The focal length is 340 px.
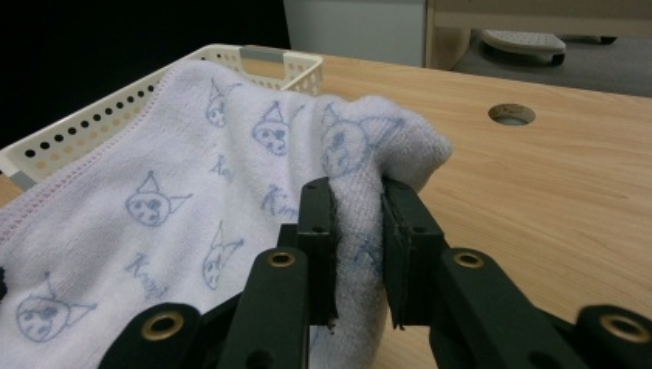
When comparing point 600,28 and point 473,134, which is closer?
point 473,134

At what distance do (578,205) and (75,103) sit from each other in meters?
1.107

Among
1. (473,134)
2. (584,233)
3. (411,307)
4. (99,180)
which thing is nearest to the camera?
(411,307)

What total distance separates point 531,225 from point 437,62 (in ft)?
4.616

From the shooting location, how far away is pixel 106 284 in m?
0.131

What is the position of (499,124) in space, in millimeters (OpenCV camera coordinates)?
(195, -67, 377)

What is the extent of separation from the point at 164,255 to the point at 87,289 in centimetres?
2.9

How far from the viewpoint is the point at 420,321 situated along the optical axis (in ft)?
0.259

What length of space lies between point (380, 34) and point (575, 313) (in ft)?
4.740

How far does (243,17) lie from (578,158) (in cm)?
122.4

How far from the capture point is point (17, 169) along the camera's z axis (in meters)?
0.305

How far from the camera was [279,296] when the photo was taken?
0.192ft

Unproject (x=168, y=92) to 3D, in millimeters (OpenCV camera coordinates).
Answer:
(-86, -50, 181)

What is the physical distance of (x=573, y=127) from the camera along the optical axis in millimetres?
355

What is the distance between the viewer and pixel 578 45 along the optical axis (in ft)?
5.464

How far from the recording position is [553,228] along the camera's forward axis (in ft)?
0.874

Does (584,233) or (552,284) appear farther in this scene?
(584,233)

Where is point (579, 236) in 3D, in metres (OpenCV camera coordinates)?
(0.195, 0.040, 0.258)

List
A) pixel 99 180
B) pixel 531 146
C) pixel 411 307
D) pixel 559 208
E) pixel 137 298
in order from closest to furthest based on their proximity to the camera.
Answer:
pixel 411 307, pixel 137 298, pixel 99 180, pixel 559 208, pixel 531 146

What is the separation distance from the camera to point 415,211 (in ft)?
0.269

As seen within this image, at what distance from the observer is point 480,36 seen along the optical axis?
1840 mm

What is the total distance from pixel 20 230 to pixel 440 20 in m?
1.487

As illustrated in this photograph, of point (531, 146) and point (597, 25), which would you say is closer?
point (531, 146)
